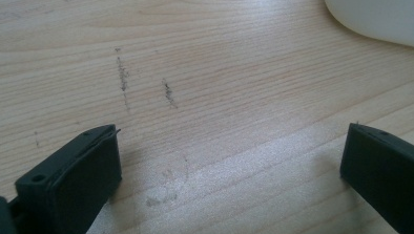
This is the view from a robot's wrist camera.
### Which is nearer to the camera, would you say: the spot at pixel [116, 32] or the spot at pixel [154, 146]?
spot at pixel [154, 146]

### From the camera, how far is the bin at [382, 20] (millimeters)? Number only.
138

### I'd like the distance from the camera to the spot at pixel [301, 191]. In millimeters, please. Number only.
94

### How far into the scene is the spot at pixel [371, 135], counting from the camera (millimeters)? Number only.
74

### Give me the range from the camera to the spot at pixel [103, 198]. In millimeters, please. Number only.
73

